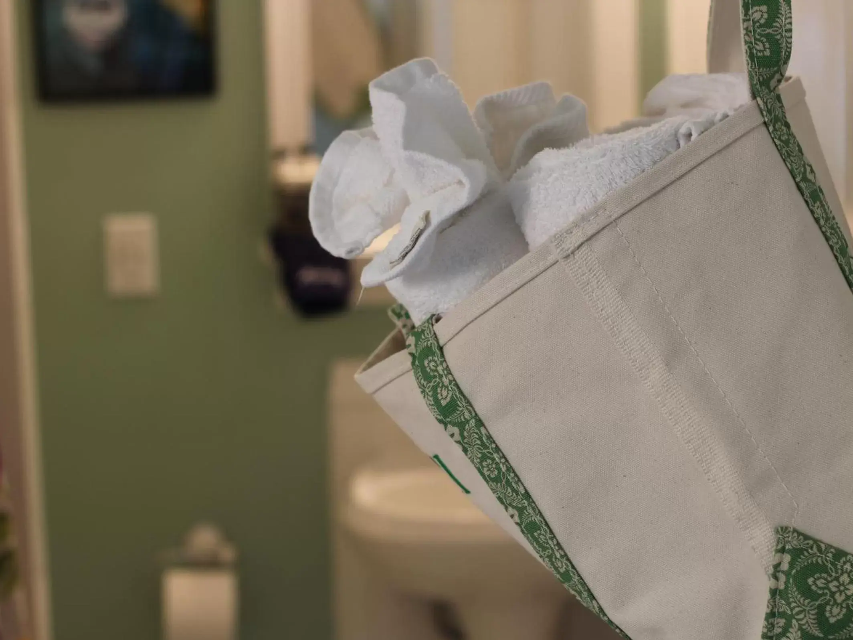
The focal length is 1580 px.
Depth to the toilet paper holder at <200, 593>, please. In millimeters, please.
Looks like 2177mm.
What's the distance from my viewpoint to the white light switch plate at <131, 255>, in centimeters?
About 218.8cm.
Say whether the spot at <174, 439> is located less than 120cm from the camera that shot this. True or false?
false
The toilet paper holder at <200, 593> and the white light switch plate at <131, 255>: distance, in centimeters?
Roughly 47.8cm.
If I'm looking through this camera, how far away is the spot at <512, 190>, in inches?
31.9in or so.
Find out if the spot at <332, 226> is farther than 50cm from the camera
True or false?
true
